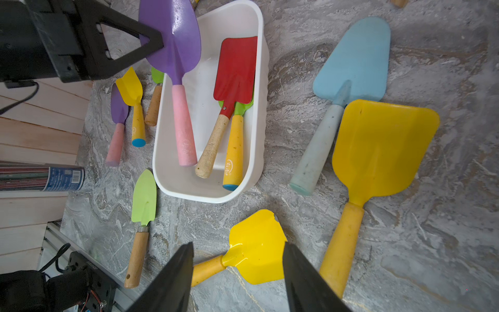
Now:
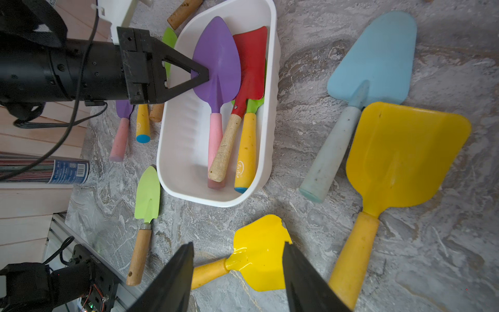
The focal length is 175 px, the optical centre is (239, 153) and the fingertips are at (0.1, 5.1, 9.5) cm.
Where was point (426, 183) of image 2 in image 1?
[404, 173]
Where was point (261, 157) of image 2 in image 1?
[251, 155]
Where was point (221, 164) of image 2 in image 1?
[208, 161]
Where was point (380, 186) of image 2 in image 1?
[364, 177]
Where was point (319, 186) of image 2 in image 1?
[307, 179]
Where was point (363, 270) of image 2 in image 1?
[351, 256]
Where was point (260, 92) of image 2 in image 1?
[249, 95]
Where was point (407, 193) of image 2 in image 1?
[388, 183]
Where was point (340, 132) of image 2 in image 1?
[325, 128]
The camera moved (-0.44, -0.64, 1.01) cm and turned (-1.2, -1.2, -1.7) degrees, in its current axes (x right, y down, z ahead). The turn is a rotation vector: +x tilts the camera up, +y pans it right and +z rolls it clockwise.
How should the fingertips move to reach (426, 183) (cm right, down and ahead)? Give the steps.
Same point in image 1: (404, 173)
Lens distortion: small
Without the rotation = (404, 173) rotated by (1.2, 1.2, 1.7) degrees = (410, 175)
Disparity in x = 410 - 426 = -16 px
Pixels from centre = 410 - 239 = 171 px
Depth = (focal length * move right - pixels from centre * move ahead) / disparity = (175 * (-0.44) - 171 * 1.01) / (-16) = (-77 - 172.71) / (-16) = -249.71 / (-16) = 15.6 cm
Right of the camera: about 16.8 cm
Down from the camera: about 2.5 cm
Offset = (right, down, depth) - fingertips = (16.8, 2.5, 15.6) - (0.1, 5.1, 9.5) = (16.7, -2.6, 6.1) cm
If I closed now, would that point be between the fingertips? no
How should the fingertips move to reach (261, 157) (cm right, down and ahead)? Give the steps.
Same point in image 1: (251, 155)
Lens distortion: small
Without the rotation = (251, 155) rotated by (1.2, 1.2, 1.7) degrees = (255, 152)
Disparity in x = 255 - 261 = -6 px, too small to triangulate
Estimated depth: about 17.4 cm
Right of the camera = (x - centre x) * depth / focal length = (261 - 239) * 17.4 / 175 = 2.2 cm
Down from the camera = (y - centre y) * depth / focal length = (157 - 153) * 17.4 / 175 = 0.4 cm
Offset = (right, down, depth) - fingertips = (2.2, 0.4, 17.4) - (0.1, 5.1, 9.5) = (2.1, -4.7, 7.9) cm
If I closed now, would that point be between the fingertips? no
